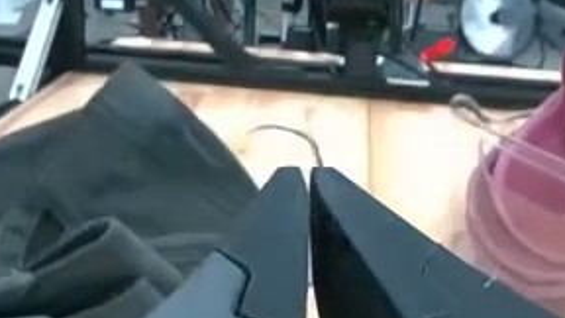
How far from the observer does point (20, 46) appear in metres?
0.82

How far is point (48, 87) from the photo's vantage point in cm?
73.9

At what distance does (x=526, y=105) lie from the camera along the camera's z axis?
75.3 centimetres

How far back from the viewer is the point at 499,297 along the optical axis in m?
0.07

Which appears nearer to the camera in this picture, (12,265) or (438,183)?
(12,265)

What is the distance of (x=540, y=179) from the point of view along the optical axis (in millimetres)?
373

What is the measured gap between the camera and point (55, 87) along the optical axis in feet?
2.43

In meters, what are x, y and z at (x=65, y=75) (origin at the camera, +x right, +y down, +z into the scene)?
(-0.270, -0.104, 0.779)

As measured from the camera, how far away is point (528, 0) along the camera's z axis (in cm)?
366.6

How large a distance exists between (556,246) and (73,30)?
1.990ft

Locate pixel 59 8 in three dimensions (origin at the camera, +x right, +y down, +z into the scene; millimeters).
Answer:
(-271, -182, 751)

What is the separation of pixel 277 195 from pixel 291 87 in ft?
2.23

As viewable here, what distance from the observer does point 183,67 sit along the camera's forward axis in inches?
30.76

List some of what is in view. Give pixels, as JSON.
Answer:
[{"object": "olive cap", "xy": [55, 224]}]

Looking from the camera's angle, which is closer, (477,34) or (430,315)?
(430,315)

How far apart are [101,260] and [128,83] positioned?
14.0 cm

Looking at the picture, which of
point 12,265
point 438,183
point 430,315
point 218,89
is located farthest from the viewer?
point 218,89

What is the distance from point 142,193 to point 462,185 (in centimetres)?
31.0
